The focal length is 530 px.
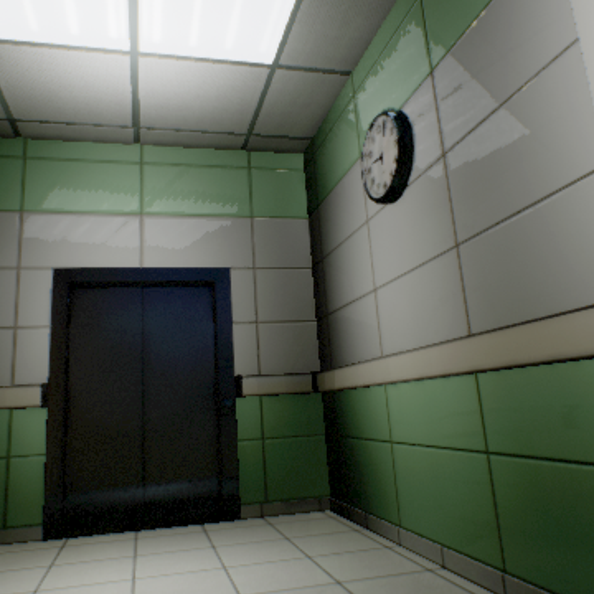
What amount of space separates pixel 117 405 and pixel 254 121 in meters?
2.69

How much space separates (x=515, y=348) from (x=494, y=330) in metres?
0.15

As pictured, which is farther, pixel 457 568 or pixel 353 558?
pixel 353 558

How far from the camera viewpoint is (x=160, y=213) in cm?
468

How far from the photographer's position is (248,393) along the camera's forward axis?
14.8 feet

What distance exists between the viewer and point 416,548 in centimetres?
314

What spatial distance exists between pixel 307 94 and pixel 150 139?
1.50m

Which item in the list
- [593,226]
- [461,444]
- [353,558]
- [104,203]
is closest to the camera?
[593,226]

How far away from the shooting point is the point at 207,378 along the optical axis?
4.60 m

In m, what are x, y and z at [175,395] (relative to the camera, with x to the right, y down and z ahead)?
(-1.05, 0.84, 4.50)

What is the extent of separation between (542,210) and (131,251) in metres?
3.40

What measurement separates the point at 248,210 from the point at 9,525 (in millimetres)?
3210

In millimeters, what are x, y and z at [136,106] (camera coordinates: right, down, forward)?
(-1316, -1552, 4167)

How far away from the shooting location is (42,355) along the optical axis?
4.16 meters

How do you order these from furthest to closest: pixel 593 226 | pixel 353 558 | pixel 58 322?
1. pixel 58 322
2. pixel 353 558
3. pixel 593 226

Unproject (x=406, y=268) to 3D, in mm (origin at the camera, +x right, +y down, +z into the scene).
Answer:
(650, -180, 3225)

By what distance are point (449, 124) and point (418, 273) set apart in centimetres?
83

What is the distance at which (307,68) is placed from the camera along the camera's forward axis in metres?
3.89

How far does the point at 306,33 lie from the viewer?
3.50 metres

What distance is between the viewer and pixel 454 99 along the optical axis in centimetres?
272

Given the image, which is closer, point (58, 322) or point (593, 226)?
point (593, 226)

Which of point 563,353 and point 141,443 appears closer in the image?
point 563,353

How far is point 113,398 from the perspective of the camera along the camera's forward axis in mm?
4345
